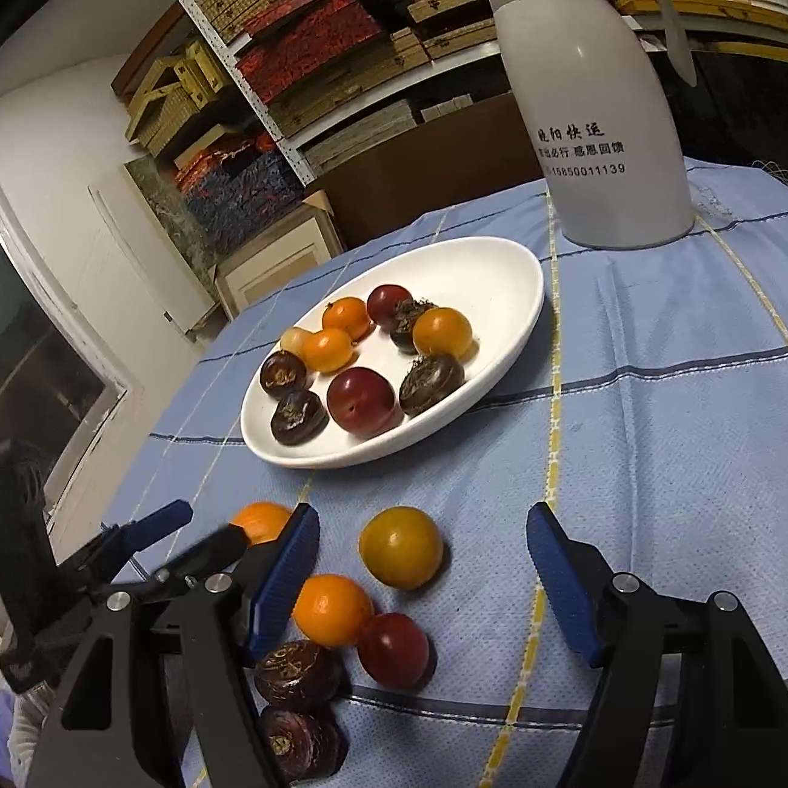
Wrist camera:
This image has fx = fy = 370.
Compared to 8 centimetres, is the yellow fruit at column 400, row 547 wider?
no
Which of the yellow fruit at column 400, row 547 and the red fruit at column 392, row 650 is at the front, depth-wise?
the red fruit
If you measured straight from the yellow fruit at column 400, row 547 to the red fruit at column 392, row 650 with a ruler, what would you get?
0.042 metres
